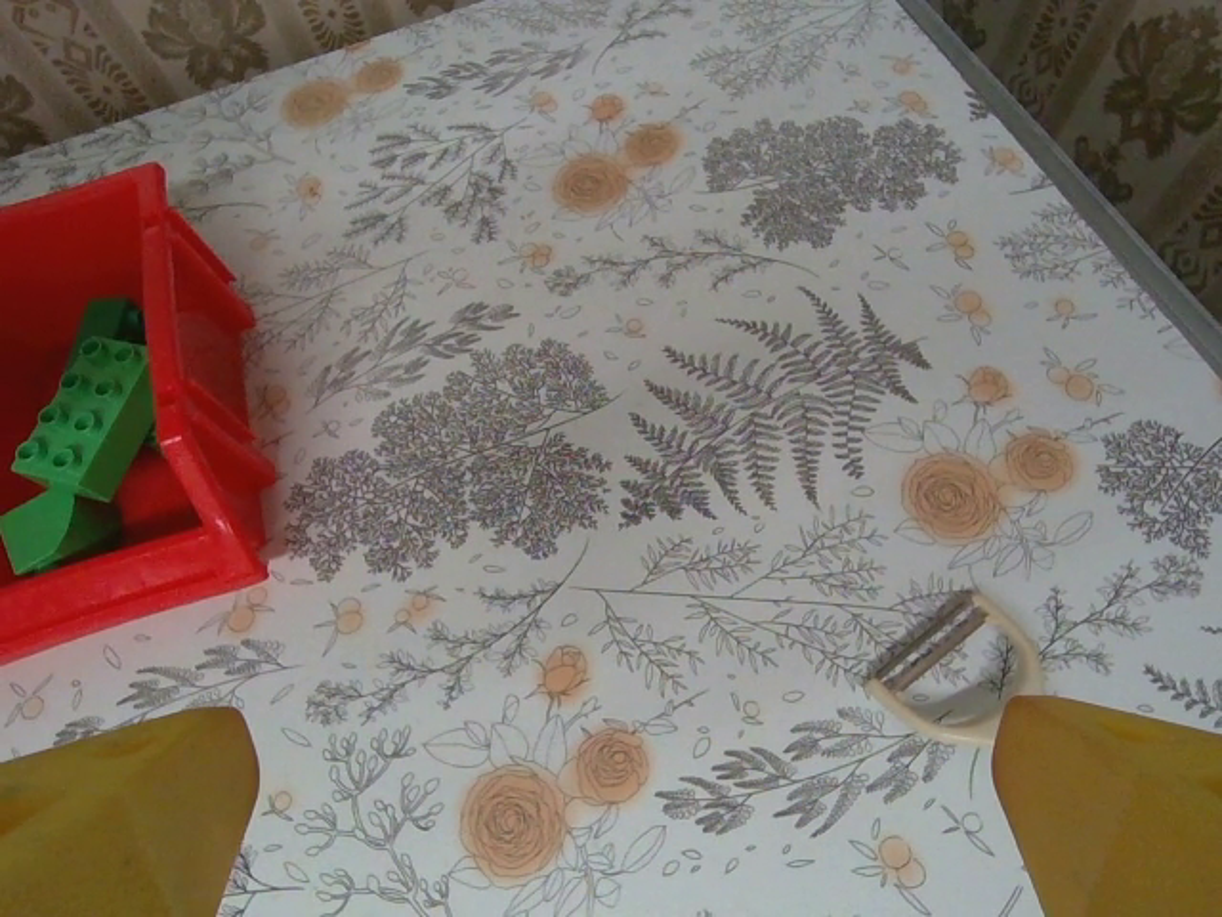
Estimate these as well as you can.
In order to be centred horizontally, the red tray near column 107, row 237 would have to be shifted to the right.
To be horizontally centred in the photo, the green lego near column 90, row 430 would need to move right.
